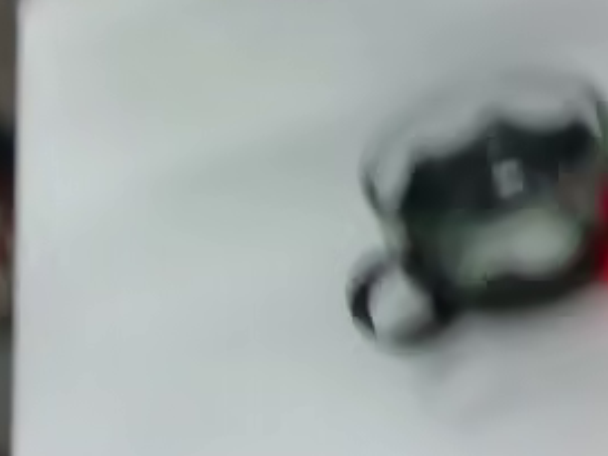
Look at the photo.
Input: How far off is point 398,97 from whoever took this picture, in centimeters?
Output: 54.2 cm.
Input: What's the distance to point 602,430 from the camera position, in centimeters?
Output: 38.3 cm.
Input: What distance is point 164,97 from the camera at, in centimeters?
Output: 61.1 cm.
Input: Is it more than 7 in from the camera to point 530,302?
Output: Yep.
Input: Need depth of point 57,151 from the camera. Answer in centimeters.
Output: 61.0 cm.
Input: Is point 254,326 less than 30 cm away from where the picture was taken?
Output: Nope.
